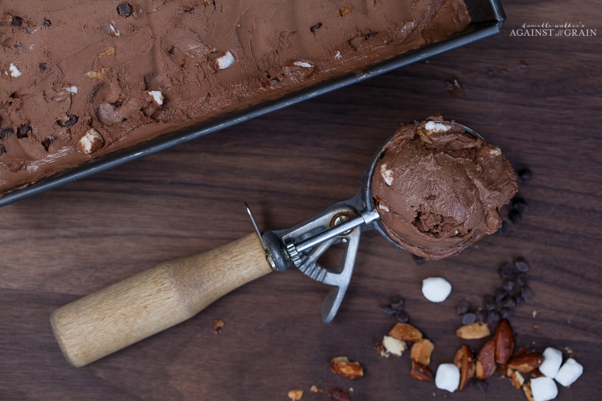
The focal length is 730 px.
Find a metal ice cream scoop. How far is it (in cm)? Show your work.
Position in the image: (217, 279)
Edge pixels: (56, 338), (480, 137)
Span in the image = sqrt((480 - 56)**2 + (338 - 137)**2) = 469 px
Physical span ~ 20.6 cm
Distance from the camera = focal length * physical span / span in the image = 730 * 20.6 / 469 = 32.1 cm
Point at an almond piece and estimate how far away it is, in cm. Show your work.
Position in the image: (464, 365)
Edge pixels: (464, 345), (464, 387)
Span in the image = 387 - 345 = 42 px
Physical span ~ 1.9 cm
Distance from the camera = focal length * physical span / span in the image = 730 * 1.9 / 42 = 33.0 cm
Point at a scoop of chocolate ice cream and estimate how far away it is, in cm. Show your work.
Position in the image: (440, 187)
Edge pixels: (371, 192), (515, 181)
Span in the image = sqrt((515 - 371)**2 + (192 - 181)**2) = 144 px
Physical span ~ 6.0 cm
Distance from the camera = focal length * physical span / span in the image = 730 * 6.0 / 144 = 30.4 cm
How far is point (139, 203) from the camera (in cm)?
33.9
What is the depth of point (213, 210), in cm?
34.0
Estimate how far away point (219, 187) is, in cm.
34.0
